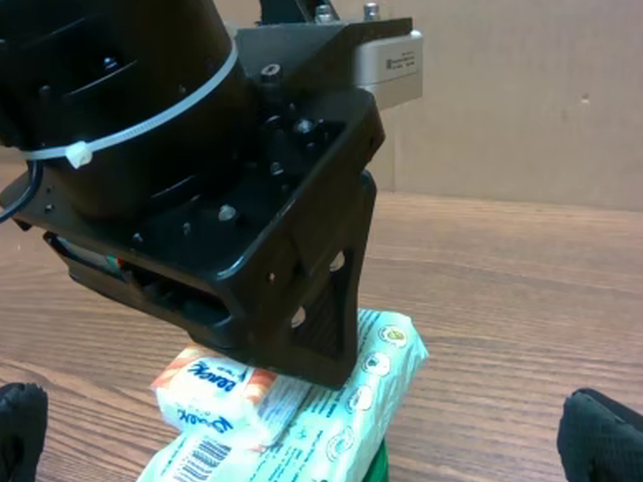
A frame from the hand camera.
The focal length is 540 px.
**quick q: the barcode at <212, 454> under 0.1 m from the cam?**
No.

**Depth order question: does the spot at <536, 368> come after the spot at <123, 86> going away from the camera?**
Yes.

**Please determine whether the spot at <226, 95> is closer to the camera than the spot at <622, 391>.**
Yes.

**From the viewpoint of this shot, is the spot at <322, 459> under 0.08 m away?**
No.

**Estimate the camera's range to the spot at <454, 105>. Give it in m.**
0.581

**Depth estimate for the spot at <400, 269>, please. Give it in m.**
0.492

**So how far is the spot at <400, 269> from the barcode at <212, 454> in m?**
0.340

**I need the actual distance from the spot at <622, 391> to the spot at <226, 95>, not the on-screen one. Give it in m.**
0.334

